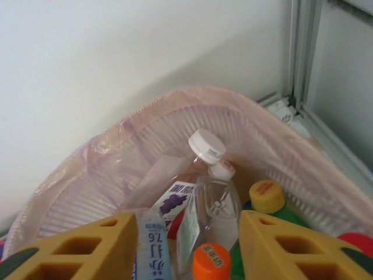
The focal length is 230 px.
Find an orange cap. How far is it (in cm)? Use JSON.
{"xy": [211, 256], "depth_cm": 17.9}
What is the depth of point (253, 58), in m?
0.476
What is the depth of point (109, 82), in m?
0.409
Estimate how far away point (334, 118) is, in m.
0.534
